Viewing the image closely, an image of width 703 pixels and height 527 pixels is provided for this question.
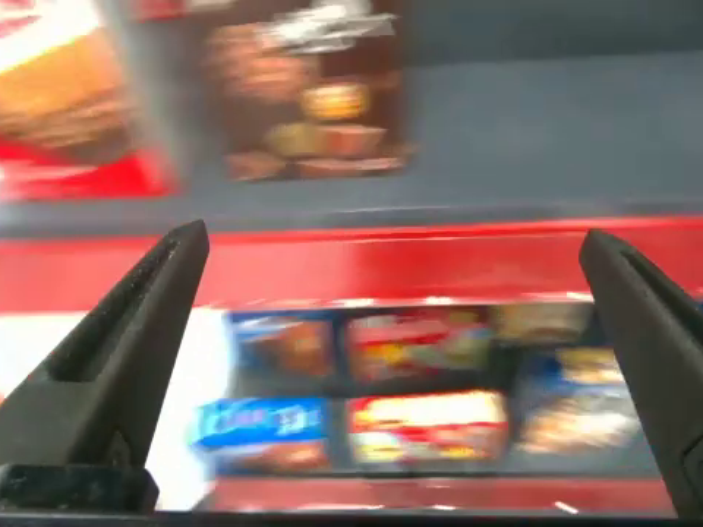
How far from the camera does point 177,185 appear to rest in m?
0.236

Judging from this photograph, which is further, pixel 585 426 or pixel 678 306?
pixel 585 426

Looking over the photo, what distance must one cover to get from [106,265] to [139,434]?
154 mm

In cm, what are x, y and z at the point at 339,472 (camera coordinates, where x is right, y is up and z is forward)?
(-1.3, -21.8, 49.6)

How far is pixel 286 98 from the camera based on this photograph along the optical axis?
0.200 meters

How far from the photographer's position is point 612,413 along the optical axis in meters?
0.425

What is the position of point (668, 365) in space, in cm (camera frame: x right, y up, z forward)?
(6.0, -1.9, 8.9)

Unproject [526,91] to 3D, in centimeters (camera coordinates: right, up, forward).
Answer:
(9.8, 9.7, 26.9)

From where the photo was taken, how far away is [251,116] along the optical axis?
20.5 cm

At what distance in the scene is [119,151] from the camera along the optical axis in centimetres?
21.4

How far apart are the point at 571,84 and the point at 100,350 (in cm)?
27.7

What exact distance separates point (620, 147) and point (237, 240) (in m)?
0.194

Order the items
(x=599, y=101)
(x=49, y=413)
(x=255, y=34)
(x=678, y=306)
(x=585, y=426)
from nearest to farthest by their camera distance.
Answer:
(x=49, y=413) → (x=678, y=306) → (x=255, y=34) → (x=599, y=101) → (x=585, y=426)

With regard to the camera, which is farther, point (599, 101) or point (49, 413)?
point (599, 101)

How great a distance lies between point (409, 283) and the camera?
0.723ft

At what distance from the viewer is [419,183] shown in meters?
0.229

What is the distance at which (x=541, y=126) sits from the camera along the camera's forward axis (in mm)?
252

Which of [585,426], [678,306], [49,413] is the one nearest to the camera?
[49,413]

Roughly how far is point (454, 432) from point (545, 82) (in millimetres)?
320

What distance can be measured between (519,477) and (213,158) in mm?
431

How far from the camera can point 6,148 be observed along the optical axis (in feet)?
0.688

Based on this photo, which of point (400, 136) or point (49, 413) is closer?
point (49, 413)

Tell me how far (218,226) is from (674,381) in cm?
18.6
